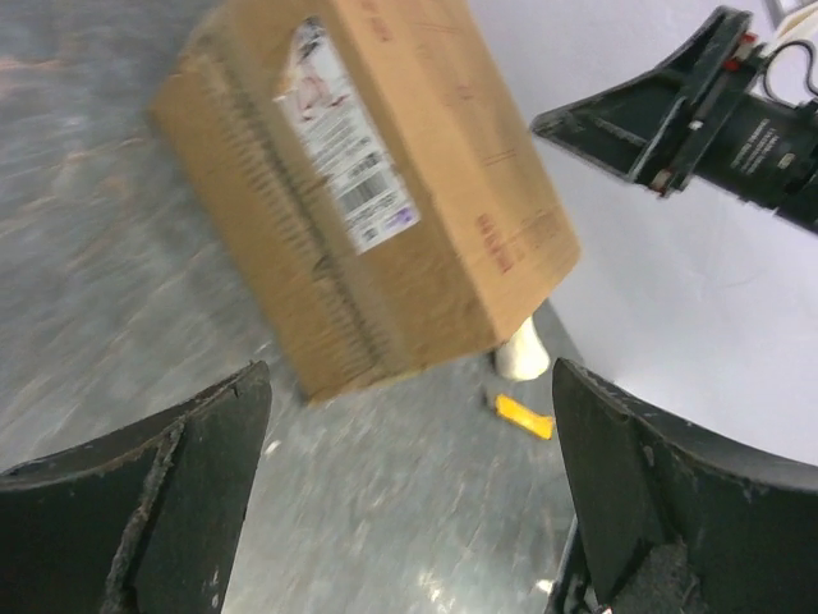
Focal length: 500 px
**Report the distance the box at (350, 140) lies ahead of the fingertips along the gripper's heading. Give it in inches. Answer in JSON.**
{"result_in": 7.0}

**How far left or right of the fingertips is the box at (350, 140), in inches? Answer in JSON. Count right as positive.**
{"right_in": -1.4}

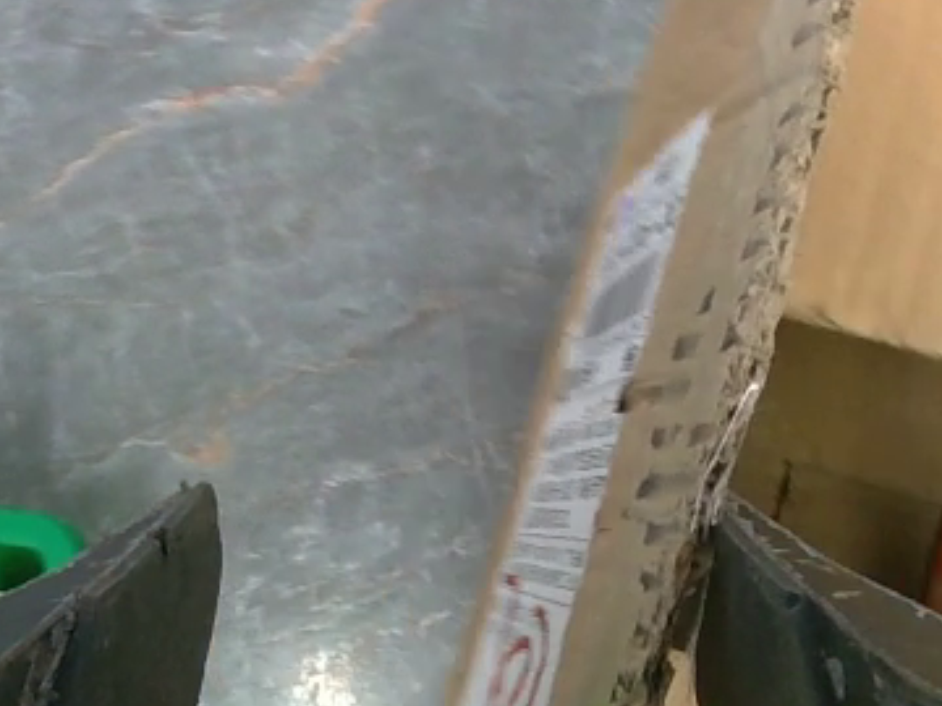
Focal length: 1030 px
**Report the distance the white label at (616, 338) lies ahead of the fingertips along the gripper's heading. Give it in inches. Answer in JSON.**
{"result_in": 1.4}

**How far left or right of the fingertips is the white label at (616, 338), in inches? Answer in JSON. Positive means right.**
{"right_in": 1.1}

